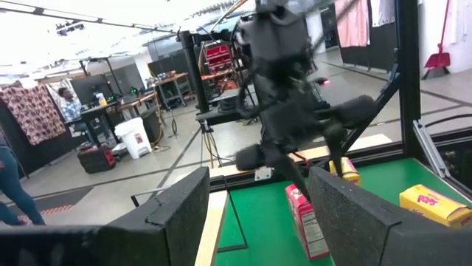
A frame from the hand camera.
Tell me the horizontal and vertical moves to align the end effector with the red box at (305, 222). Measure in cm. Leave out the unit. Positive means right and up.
[10.7, -22.9]
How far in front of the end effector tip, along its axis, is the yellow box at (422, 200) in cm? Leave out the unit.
19.2
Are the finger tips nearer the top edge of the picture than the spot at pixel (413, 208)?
yes
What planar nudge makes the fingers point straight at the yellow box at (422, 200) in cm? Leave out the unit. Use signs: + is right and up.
[25.4, -14.9]
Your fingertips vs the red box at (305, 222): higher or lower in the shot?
higher
